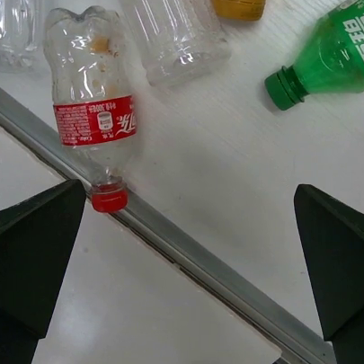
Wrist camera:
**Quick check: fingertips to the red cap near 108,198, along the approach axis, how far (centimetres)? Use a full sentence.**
The gripper's remaining advance to be level with the red cap near 108,198 is 7.7 centimetres.

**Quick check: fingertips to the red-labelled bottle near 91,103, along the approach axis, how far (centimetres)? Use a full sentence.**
The gripper's remaining advance to be level with the red-labelled bottle near 91,103 is 11.1 centimetres.

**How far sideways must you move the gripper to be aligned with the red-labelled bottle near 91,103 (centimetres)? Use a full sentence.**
The TCP must translate sideways to align with the red-labelled bottle near 91,103, by 7.8 centimetres to the left.

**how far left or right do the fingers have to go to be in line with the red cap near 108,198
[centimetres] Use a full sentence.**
The horizontal offset in the image from the tool tip to the red cap near 108,198 is 7.5 centimetres to the left.

